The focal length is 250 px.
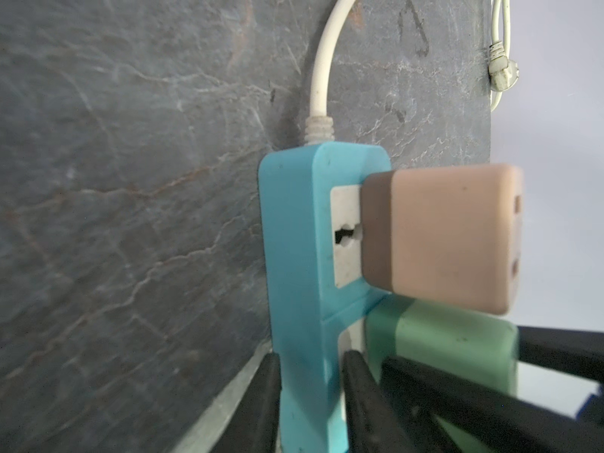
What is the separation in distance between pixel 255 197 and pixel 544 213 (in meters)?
0.459

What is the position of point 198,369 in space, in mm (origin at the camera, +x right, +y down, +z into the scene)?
(-36, 47, 90)

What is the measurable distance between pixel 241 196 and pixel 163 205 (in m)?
0.027

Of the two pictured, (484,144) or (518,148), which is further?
(518,148)

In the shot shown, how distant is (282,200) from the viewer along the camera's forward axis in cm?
9.2

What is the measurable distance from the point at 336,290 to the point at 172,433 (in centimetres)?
7.0

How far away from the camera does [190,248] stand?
86 millimetres

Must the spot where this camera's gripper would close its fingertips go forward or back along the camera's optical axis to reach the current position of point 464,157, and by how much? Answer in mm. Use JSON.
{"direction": "forward", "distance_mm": 178}

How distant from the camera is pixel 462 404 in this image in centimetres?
7.0

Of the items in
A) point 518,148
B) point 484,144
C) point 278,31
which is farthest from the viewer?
point 518,148

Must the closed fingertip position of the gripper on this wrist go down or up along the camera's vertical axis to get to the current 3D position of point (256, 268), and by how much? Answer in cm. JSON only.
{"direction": "up", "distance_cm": 3.4}

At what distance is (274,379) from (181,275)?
4.3 cm

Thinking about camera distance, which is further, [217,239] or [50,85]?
[217,239]

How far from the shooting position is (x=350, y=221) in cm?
9.3

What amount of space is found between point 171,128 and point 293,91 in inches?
2.16

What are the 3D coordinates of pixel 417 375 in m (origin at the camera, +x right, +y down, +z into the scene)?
(0.037, 0.044, 0.081)

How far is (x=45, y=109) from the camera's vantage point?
0.061m

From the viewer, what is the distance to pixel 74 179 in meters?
0.066

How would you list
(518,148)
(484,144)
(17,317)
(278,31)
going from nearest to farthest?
(17,317) < (278,31) < (484,144) < (518,148)

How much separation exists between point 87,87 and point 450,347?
12.5 cm

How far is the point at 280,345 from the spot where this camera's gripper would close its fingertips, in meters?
0.016

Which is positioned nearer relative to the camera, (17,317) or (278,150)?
(17,317)

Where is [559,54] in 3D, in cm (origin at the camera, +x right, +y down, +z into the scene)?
(33.2, -20.7, 31.8)

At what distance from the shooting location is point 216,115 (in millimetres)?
89

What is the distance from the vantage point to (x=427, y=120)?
204 millimetres

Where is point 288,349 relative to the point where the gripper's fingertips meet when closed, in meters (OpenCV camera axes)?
(-0.006, -0.004, 0.008)

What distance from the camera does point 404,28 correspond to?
0.172 m
